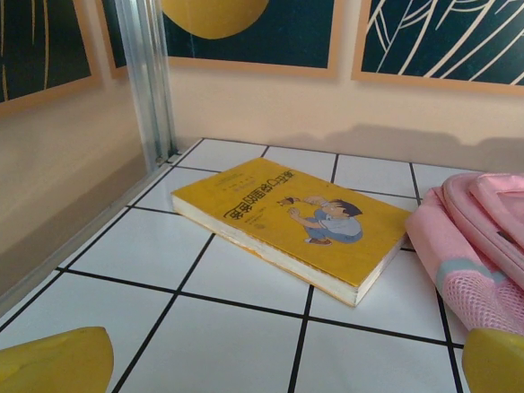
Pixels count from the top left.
Input: By how much, and which way, is the yellow book off to the side of the gripper? In mm, please.
Output: 7 millimeters to the right.
Input: In the approach direction, what's the distance between the fingertips and the yellow book? In mm, please.
Output: 227 millimeters.
